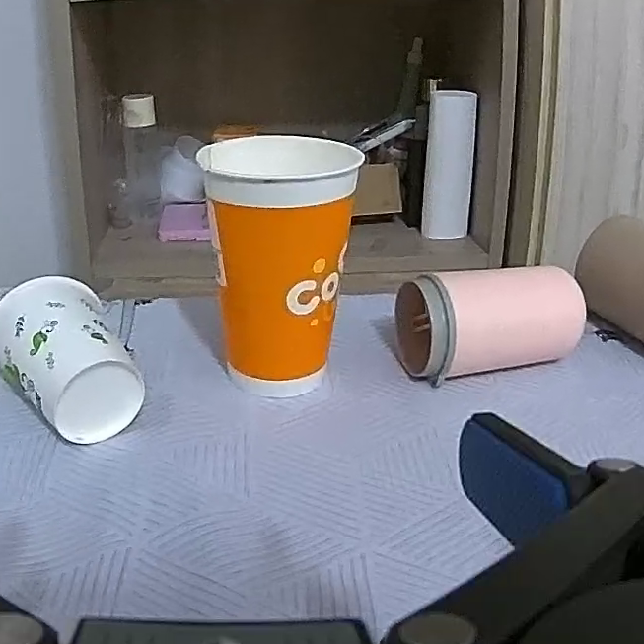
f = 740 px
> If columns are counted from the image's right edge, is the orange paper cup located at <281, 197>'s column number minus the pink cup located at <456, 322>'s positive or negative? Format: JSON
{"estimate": "positive"}
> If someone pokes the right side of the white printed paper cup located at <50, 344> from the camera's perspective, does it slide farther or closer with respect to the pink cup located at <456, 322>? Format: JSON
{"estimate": "farther"}
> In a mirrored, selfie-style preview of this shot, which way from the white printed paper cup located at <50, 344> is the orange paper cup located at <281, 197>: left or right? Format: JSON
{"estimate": "left"}
